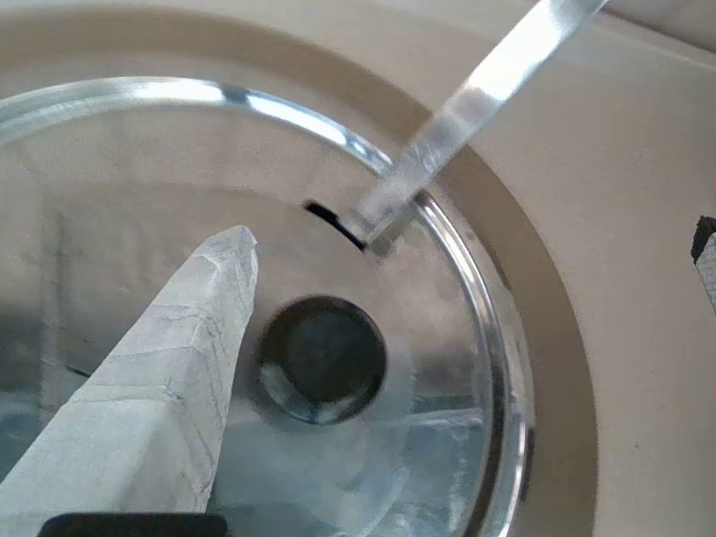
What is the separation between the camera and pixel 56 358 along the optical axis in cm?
19.3

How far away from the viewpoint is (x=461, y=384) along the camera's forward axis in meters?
0.226

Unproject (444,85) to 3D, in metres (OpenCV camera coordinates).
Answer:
(0.046, -0.096, 0.291)

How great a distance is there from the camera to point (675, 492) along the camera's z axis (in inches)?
9.18

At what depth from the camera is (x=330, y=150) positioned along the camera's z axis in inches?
9.66

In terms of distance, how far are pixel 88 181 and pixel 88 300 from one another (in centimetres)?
4.4

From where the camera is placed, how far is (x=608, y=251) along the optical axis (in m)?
0.280

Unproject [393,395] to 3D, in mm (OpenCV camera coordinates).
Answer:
(14, 49, 218)

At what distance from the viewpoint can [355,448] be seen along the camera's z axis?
207 millimetres

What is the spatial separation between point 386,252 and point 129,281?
97mm

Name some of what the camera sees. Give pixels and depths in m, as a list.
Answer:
- black knob (322, 358): 0.206 m
- lid (89, 175): 0.216 m

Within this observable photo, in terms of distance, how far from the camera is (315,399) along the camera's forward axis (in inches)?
8.01

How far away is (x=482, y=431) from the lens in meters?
0.220

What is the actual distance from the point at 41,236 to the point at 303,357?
97 mm

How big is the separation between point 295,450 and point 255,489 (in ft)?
0.058
